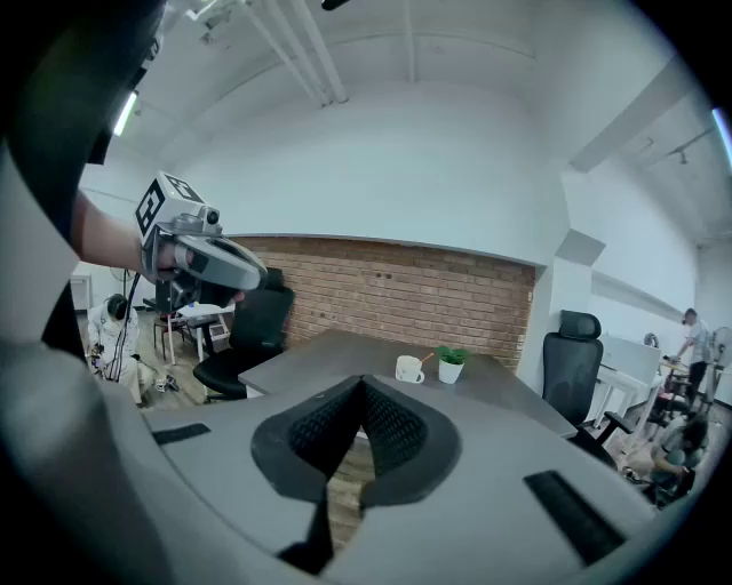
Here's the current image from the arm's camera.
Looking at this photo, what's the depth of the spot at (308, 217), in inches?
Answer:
Around 44 inches.
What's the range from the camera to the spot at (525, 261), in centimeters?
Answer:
Depth: 85 centimeters.
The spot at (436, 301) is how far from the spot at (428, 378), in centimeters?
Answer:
They're about 55 centimeters apart.
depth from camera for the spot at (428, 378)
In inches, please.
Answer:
Its depth is about 27 inches.
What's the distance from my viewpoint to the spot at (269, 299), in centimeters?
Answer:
Estimated at 123 centimeters.
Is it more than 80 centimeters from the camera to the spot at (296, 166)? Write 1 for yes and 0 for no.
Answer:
1
